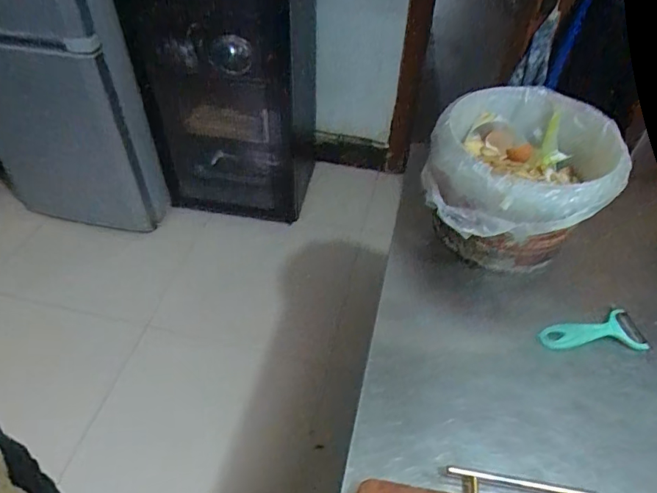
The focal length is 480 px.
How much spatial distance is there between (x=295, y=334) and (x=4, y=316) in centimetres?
102.7

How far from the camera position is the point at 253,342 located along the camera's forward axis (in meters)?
1.79

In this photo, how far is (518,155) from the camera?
70.9cm

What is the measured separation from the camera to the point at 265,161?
1857 millimetres

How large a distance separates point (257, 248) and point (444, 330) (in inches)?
53.88

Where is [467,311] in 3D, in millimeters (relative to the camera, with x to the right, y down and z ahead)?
(193, 89, 665)

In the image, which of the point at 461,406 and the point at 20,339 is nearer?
the point at 461,406

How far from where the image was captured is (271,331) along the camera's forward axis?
5.902 ft

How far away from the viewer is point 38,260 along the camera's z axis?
194.9 cm

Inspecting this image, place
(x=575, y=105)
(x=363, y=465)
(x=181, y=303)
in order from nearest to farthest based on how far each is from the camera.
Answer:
1. (x=363, y=465)
2. (x=575, y=105)
3. (x=181, y=303)

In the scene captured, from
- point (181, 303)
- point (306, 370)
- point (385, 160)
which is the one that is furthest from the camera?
point (385, 160)

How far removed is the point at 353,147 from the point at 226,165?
20.85 inches

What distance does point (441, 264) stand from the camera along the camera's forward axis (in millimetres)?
714

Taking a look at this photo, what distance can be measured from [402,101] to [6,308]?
1788 millimetres

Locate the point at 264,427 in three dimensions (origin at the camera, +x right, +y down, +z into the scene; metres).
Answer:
(-0.213, 0.600, 1.592)

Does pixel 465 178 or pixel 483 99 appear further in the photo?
pixel 483 99

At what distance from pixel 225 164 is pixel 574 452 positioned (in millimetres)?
1603

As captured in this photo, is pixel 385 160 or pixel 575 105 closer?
pixel 575 105

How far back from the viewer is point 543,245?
2.160 ft

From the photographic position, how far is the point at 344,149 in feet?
6.66

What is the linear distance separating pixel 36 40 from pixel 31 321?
95.8cm

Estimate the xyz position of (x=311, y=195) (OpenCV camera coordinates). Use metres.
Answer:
(-0.076, -0.226, 2.108)

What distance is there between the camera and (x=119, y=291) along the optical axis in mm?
1963
